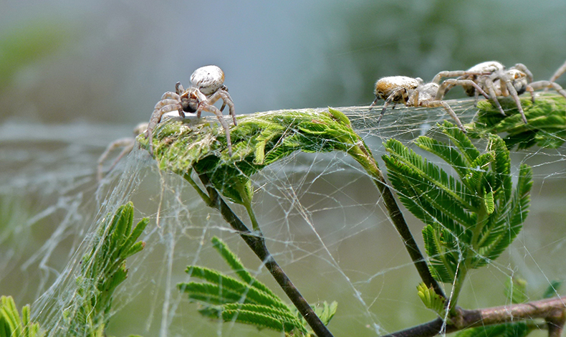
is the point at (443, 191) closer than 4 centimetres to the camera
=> no
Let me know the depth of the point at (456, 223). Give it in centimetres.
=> about 9 centimetres
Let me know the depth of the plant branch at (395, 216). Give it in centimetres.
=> about 9 centimetres
